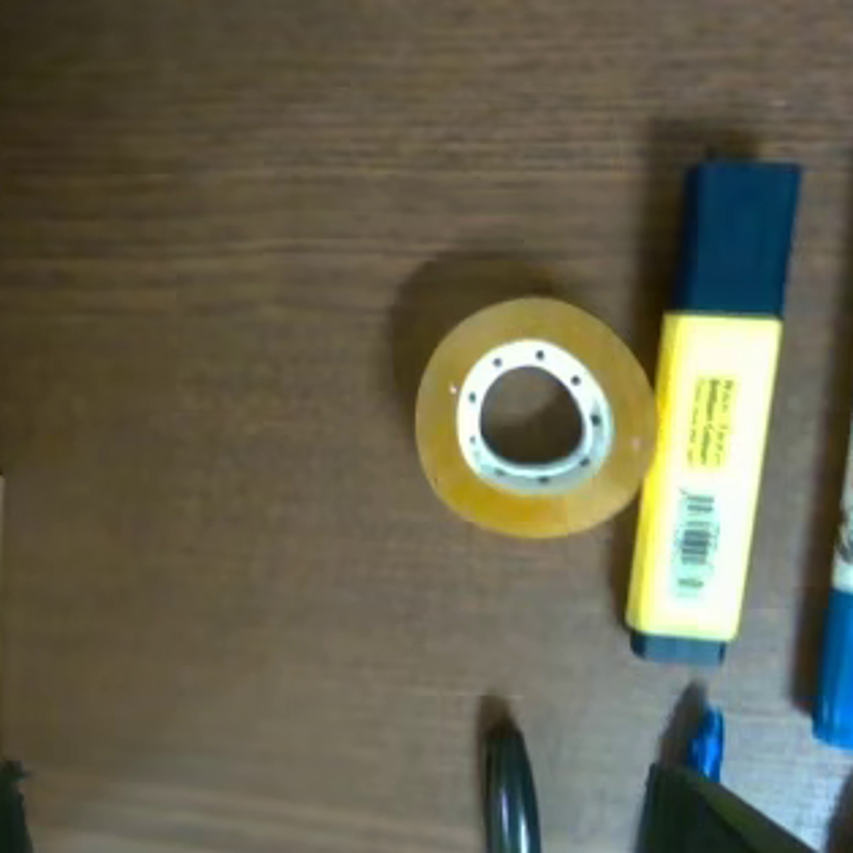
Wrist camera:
**Jaw opening for the yellow tape roll?**
~5.5 centimetres

**Could you work out the distance between the black pen at (509, 797) and the yellow tape roll at (558, 498)?**
~8.2 centimetres

**How far from the camera would you say the black pen at (509, 797) is?**
~23.0 centimetres

**Please report the distance between the lens and the yellow tape roll.**
~20.8 centimetres

